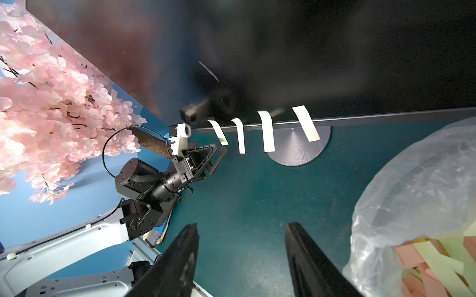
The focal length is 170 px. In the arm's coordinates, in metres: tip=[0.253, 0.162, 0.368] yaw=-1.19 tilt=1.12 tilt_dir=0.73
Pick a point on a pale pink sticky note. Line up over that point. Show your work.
Pale pink sticky note: pixel (410, 257)
Going straight down, the gripper lands at: (337, 247)
Offset right in the picture ≈ 0.097 m
Offset up in the picture ≈ -0.011 m
Picture right, in the arm's axes = (cos(yaw), sin(yaw)) = (cos(-1.19), sin(-1.19)) = (0.372, -0.928)
Picture up, in the arm's axes = (-sin(yaw), cos(yaw)) = (0.928, 0.372)
Move = offset right · picture right + offset up · picture up = 0.097 · (0.372, -0.928) + (-0.011) · (0.928, 0.372) = (0.026, -0.094) m
New position = tip + move = (0.253, 0.162) + (0.026, -0.094) = (0.279, 0.068) m
Distance to move = √(0.026² + (-0.094)²) = 0.098 m
Lined up before moving (within 0.02 m)? 0.098 ≥ 0.02, so no
